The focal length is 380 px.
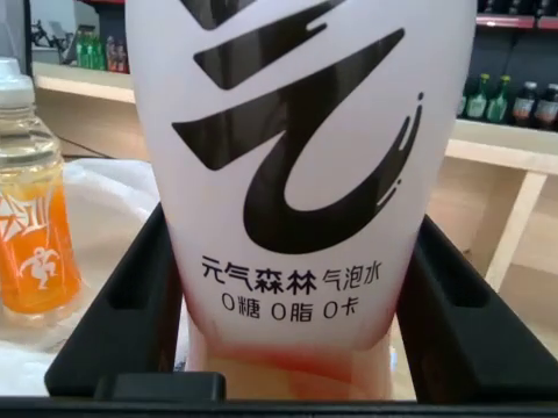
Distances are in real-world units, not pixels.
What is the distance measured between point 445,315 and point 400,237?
18mm

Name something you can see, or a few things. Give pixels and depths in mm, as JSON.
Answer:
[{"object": "orange drink bottle", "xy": [19, 209], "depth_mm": 299}, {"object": "white-labelled drink bottle", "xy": [292, 138], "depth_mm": 63}]

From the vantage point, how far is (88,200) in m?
0.439

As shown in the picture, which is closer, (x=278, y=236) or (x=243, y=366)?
(x=278, y=236)

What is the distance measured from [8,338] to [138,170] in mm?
215

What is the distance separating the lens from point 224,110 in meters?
0.062

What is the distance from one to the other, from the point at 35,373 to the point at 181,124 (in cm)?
28.8

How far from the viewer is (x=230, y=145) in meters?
0.065

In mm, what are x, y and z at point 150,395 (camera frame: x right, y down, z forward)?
(-20, 30, 59)

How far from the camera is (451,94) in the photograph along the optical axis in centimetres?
6.9

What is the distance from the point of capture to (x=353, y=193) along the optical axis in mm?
70

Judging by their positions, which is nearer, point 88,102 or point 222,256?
point 222,256

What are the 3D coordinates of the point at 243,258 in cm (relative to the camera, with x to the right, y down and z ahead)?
(-0.7, 1.0, 7.6)

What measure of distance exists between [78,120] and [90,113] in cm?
3.9

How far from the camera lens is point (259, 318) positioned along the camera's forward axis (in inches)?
3.27

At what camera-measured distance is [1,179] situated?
28.4 cm

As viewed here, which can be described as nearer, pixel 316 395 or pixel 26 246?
pixel 316 395

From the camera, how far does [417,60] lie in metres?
0.061
